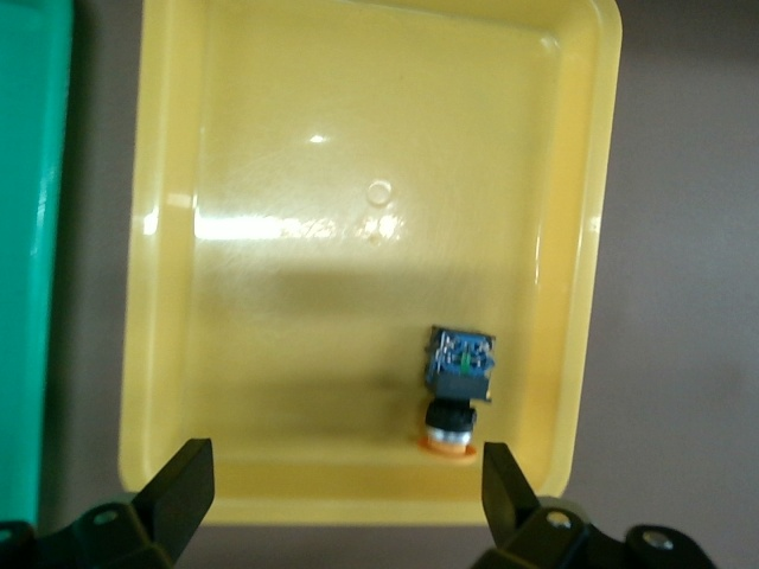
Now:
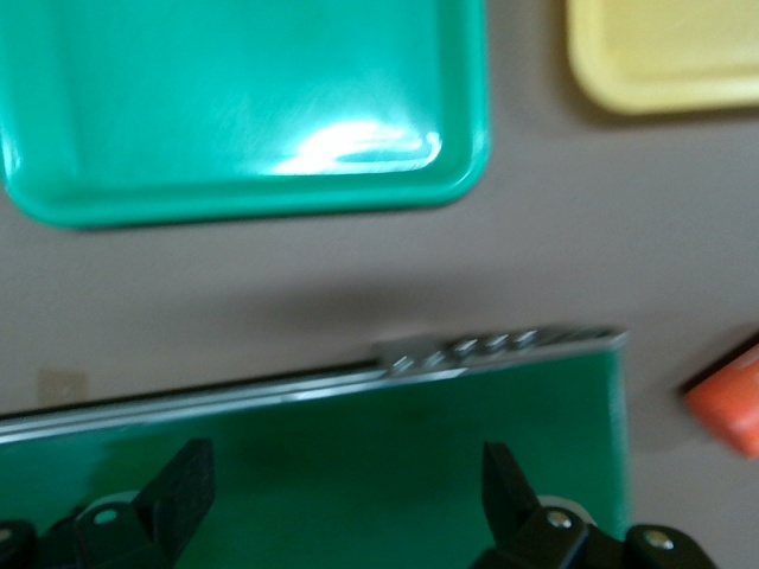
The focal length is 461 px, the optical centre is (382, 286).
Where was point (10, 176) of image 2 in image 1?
out of view
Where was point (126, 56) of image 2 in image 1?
out of view
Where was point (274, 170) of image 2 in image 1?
out of view
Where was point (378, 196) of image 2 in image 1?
out of view
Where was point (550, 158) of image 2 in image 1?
hidden
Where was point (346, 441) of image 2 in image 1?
out of view
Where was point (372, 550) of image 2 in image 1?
out of view
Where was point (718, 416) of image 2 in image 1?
out of view
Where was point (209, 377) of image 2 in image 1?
out of view
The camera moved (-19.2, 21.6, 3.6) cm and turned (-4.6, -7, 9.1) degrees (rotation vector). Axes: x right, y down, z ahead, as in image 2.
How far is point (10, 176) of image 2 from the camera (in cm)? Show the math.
Same point in image 1: out of view, so can't triangulate
Depth by eye ≈ 23.4 cm
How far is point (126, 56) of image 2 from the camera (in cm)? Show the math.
Same point in image 1: out of view, so can't triangulate
Depth by eye ≈ 25.1 cm
